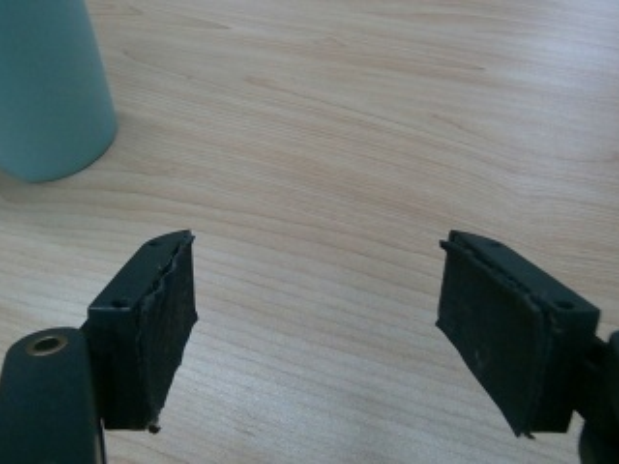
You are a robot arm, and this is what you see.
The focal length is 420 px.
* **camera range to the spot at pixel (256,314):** 16.7cm
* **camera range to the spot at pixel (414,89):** 25.8cm
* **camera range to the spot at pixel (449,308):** 10.3cm
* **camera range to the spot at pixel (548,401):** 7.3cm
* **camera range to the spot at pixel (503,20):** 31.1cm
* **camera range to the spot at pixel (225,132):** 23.0cm
